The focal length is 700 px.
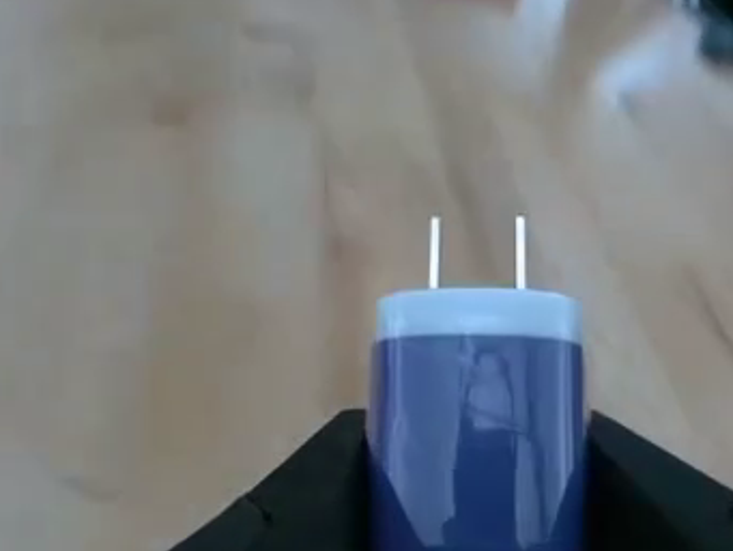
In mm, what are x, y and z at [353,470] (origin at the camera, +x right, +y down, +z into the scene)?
(-1, 24, 83)

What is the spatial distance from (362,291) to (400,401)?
0.394 ft

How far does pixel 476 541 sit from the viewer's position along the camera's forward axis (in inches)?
3.09

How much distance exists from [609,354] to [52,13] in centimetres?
28.6

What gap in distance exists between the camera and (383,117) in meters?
0.285

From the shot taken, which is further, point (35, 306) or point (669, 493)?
point (35, 306)

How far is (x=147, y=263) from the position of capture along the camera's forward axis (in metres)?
0.206

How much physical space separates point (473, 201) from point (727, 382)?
0.333ft

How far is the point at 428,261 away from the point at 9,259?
0.121m

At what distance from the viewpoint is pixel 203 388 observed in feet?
0.567

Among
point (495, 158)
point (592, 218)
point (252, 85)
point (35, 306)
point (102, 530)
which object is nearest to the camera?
point (102, 530)

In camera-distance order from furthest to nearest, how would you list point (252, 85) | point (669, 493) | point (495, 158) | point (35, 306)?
point (252, 85) > point (495, 158) > point (35, 306) > point (669, 493)

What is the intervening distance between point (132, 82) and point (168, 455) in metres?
0.180

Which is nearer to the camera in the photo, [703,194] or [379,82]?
[703,194]

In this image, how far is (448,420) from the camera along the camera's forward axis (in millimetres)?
82

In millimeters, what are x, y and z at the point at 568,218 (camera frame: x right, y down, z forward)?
(72, -20, 244)

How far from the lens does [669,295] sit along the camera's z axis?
217 millimetres

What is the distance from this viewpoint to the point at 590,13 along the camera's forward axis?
40.2 centimetres

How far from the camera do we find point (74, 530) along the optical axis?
142 millimetres

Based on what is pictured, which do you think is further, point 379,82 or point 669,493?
point 379,82

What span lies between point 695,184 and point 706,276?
2.40 inches

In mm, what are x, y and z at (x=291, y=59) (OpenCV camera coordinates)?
(-33, -96, 318)

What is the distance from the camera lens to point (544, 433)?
0.082 metres
